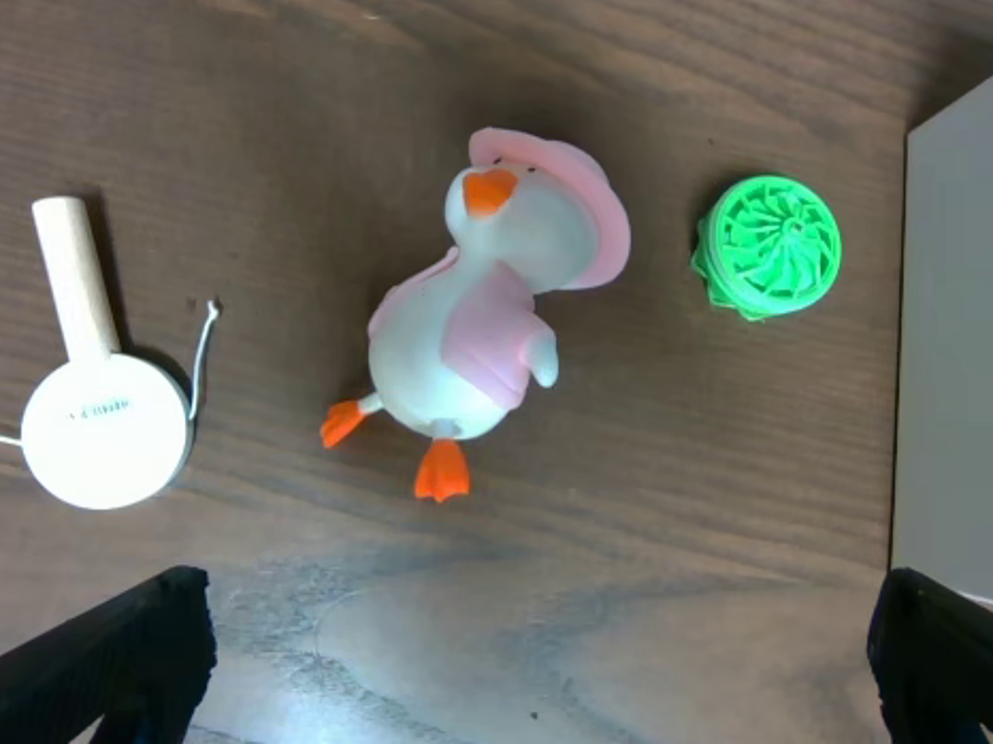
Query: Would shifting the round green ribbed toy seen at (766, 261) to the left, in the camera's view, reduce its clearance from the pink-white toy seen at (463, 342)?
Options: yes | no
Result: yes
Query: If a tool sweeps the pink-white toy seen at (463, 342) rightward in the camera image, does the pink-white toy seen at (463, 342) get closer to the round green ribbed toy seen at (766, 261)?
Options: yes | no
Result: yes
